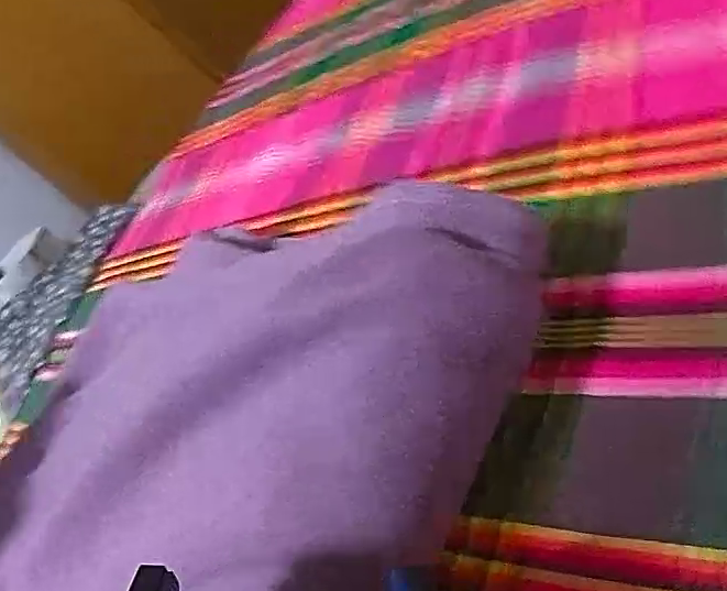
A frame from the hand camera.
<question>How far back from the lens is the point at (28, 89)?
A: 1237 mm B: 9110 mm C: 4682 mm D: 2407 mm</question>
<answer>A</answer>
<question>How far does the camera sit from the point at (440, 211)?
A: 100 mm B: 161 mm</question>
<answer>B</answer>
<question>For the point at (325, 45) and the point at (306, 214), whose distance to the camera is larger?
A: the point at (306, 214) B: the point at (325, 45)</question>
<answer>B</answer>
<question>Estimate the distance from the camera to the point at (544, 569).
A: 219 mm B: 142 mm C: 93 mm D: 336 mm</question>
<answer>B</answer>
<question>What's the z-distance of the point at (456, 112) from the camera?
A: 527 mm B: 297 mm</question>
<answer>B</answer>
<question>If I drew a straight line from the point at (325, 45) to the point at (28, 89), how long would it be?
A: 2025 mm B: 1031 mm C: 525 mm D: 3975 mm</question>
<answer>B</answer>
